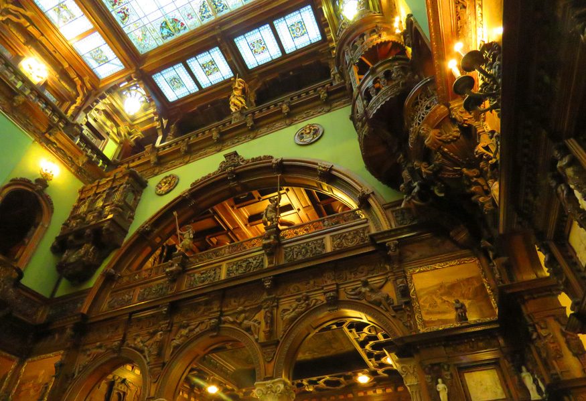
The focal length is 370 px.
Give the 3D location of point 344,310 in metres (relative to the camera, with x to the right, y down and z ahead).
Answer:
(0.91, 1.94, 6.48)

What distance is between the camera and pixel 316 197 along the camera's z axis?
11.5m

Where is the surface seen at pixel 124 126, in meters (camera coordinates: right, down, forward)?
(-6.97, -3.08, 15.23)

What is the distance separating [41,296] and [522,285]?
10548 millimetres

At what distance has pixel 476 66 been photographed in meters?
3.03

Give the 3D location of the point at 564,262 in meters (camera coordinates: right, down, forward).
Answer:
(2.50, 0.57, 3.39)

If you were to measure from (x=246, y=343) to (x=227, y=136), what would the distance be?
6790mm

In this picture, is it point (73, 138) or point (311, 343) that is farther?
point (73, 138)

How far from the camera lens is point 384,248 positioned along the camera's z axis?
6730 mm

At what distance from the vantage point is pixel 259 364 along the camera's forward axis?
645 centimetres

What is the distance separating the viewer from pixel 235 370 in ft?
36.6

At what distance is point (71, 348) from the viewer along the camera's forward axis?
8.21m

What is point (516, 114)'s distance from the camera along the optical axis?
9.68ft

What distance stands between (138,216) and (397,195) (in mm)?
7447

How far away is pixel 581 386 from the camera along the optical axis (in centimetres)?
365

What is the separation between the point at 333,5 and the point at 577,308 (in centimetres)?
1093

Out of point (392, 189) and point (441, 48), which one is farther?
point (392, 189)

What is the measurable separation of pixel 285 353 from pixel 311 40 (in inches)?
415

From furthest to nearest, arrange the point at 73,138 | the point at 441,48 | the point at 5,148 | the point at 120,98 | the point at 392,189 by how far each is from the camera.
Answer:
the point at 120,98 → the point at 73,138 → the point at 5,148 → the point at 392,189 → the point at 441,48

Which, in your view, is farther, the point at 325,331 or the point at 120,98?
the point at 120,98

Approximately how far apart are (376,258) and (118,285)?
6538 millimetres

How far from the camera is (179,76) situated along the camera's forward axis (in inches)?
542

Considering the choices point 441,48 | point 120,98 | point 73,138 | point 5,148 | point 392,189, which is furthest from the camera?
point 120,98
